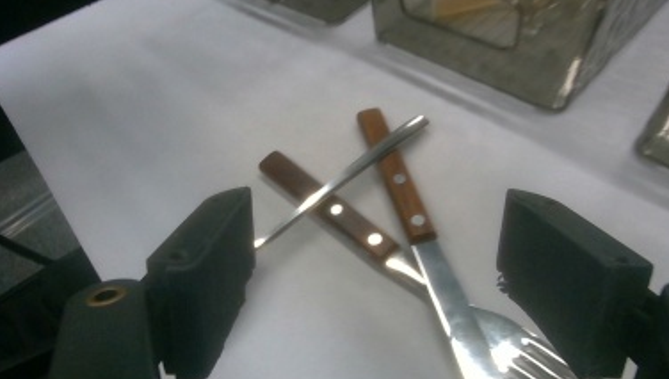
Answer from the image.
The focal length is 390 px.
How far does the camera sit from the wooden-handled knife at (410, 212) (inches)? 7.5 in
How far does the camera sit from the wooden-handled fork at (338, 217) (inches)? 7.8 in
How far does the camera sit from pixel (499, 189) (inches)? 8.0 in
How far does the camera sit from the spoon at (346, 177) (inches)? 8.1 in
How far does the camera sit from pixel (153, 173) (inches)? 10.0 in
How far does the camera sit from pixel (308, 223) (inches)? 8.3 in
